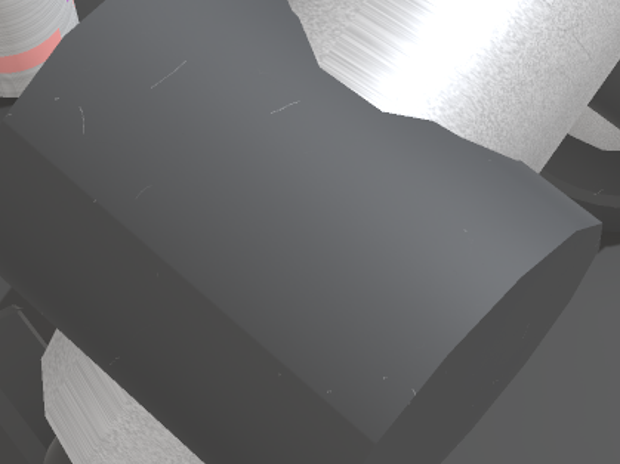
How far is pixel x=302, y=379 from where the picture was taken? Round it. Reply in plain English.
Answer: Looking through the camera, pixel x=302, y=379 is about 12 inches away.
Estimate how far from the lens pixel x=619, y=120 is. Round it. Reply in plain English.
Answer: Pixel x=619, y=120 sits 27 inches from the camera.
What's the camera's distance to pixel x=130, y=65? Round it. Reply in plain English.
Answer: Judging by eye, pixel x=130, y=65 is 13 inches from the camera.
